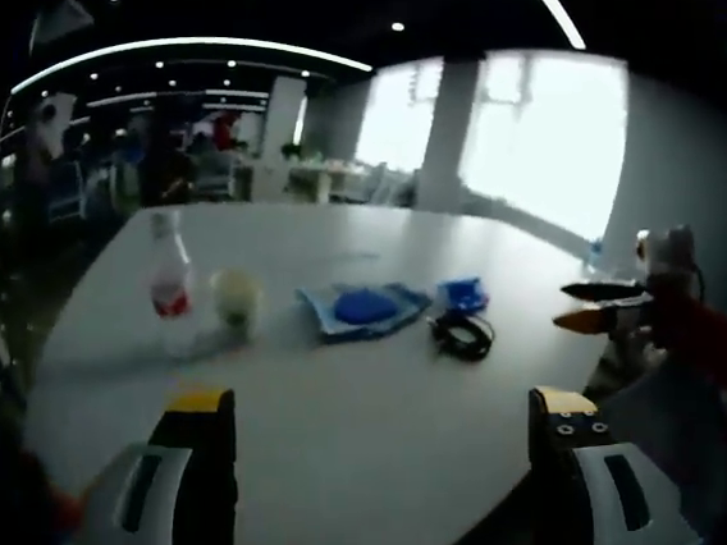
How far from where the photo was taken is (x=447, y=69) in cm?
265.5

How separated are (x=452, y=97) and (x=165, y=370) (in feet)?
11.722

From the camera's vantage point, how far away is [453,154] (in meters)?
2.825

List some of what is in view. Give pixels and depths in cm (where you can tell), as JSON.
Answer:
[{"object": "small blue packet", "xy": [463, 293], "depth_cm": 53.5}, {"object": "white table", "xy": [343, 426], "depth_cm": 24.3}, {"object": "coiled black cable", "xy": [462, 335]}, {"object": "plastic bag", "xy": [366, 307], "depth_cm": 44.1}, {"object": "pale cup", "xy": [236, 298], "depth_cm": 29.1}, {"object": "red label", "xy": [174, 305], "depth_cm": 24.2}]

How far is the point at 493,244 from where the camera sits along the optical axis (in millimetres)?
1118

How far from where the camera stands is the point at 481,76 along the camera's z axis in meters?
2.290

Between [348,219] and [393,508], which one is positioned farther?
[348,219]

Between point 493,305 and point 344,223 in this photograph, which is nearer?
point 493,305

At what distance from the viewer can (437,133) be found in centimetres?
299.2

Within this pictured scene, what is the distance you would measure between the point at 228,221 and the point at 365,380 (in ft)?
2.269

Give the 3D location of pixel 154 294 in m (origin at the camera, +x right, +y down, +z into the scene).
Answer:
(-0.226, 0.022, 0.228)

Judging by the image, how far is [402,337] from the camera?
1.330ft

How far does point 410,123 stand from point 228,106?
3.624m

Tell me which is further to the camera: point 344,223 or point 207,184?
point 207,184

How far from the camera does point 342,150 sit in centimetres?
478.5

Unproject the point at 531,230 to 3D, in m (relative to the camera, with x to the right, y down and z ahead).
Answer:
(1.552, -0.397, 2.156)

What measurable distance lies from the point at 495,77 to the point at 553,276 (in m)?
2.648

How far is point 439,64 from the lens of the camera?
9.140ft
